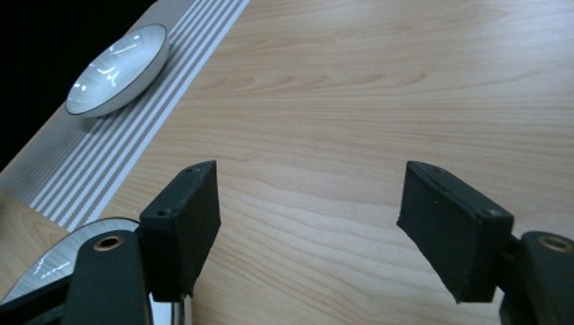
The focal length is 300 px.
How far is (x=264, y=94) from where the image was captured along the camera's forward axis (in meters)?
0.290

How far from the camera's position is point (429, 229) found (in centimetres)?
8.4

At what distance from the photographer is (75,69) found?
0.613 metres

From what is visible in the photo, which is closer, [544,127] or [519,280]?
[519,280]

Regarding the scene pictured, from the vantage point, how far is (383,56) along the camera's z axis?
0.816 feet

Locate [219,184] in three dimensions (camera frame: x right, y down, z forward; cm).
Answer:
(-5.6, 1.9, 24.8)

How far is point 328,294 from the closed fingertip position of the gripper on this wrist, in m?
0.087

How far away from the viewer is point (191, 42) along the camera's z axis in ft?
1.407

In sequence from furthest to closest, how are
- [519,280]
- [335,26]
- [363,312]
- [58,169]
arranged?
[58,169], [335,26], [363,312], [519,280]

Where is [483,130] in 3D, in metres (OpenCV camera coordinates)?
(0.120, -0.019, 0.178)

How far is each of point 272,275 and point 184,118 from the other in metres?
0.212

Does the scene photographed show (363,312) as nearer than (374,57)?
Yes

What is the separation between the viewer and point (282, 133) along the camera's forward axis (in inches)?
9.81

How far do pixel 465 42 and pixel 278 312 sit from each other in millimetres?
231

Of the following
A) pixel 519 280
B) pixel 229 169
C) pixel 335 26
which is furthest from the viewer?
pixel 335 26

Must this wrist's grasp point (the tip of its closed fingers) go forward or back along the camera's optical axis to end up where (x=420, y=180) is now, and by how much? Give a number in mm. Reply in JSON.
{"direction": "back", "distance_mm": 25}

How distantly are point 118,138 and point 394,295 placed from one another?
1.156ft

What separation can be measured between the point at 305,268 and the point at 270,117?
0.140 metres

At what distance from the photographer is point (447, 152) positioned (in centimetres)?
18.0

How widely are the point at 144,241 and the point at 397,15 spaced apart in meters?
0.287

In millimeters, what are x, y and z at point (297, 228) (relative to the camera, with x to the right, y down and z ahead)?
(7, 44, 196)

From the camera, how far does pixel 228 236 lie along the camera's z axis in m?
0.215

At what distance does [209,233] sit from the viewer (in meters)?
0.090

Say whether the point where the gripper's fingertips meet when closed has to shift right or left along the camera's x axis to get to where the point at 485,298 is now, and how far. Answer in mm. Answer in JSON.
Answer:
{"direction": "right", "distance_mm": 39}

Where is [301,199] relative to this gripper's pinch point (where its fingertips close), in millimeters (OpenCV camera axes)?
(1, 20, 94)

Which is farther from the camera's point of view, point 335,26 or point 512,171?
point 335,26

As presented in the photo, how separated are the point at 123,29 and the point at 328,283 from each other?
27.71 inches
